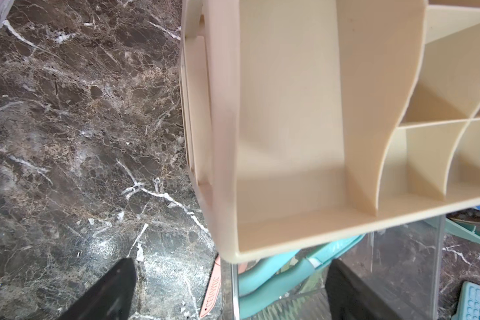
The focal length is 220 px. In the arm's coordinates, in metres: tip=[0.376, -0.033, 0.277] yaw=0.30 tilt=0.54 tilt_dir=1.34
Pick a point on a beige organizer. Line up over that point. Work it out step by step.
Beige organizer: pixel (367, 96)
Spot straight below the gripper: (226, 264)
Offset right in the picture ~ 0.083 m
Offset up in the picture ~ 0.076 m
Picture right, in the arm's axes = (cos(yaw), sin(yaw)) = (cos(0.30), sin(0.30)) = (0.955, 0.296)
Picture up, in the arm's axes = (-sin(yaw), cos(yaw)) = (-0.296, 0.955)
Move = offset right * picture right + offset up * picture up = 0.083 * (0.955, 0.296) + 0.076 * (-0.296, 0.955) = (0.057, 0.097) m
New position = tip + move = (0.376, -0.033) + (0.057, 0.097) = (0.433, 0.064) m
Length of the move = sqrt(0.057**2 + 0.097**2) = 0.113 m
Lined up to begin with (within 0.02 m)? 0.113 >= 0.02, so no
